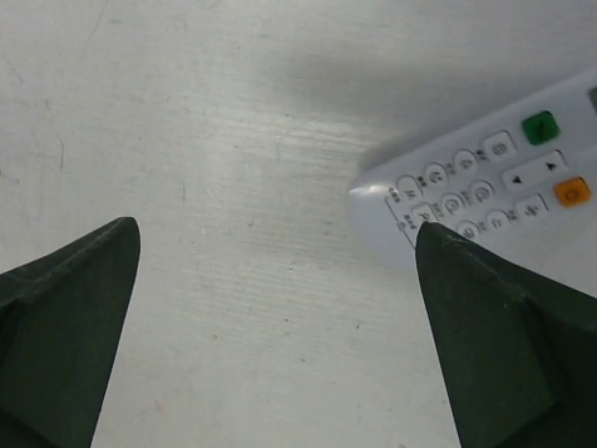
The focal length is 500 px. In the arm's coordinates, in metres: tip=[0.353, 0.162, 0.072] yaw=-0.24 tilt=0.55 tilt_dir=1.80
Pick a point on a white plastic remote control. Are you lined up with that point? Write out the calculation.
White plastic remote control: at (571, 147)
Where the gripper would land: (321, 154)
Error right in the picture ≈ 0.089 m
Error up in the picture ≈ 0.020 m
Picture right, in the arm's axes = (cos(yaw), sin(yaw)) = (cos(-0.24), sin(-0.24)) = (0.971, -0.238)
Picture up, in the arm's axes = (-sin(yaw), cos(yaw)) = (0.238, 0.971)
Move = error right × picture right + error up × picture up = 0.089 × (0.971, -0.238) + 0.020 × (0.238, 0.971) = (0.091, -0.002) m
Goal = tip + move = (0.353, 0.162) + (0.091, -0.002) = (0.444, 0.160) m
Length of the move = √(0.091² + (-0.002)²) = 0.091 m
Lined up (within 0.02 m)? 0.091 ≥ 0.02, so no
